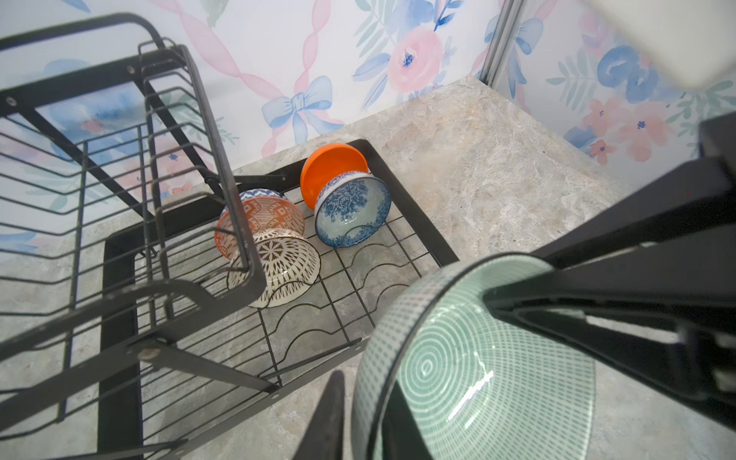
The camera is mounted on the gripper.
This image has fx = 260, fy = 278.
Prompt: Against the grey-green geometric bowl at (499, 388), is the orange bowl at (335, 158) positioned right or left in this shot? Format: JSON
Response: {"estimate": "left"}

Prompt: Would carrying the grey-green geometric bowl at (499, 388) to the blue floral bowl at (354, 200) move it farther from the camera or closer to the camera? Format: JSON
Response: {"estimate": "farther"}

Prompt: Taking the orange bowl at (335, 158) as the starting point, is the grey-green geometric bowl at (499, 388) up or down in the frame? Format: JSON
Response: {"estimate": "down"}

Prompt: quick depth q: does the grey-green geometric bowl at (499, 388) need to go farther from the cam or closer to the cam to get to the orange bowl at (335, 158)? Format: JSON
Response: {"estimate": "farther"}

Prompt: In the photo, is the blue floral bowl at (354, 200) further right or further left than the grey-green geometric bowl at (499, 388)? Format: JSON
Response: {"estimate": "left"}

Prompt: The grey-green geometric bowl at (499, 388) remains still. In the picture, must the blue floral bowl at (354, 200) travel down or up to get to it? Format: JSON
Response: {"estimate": "down"}

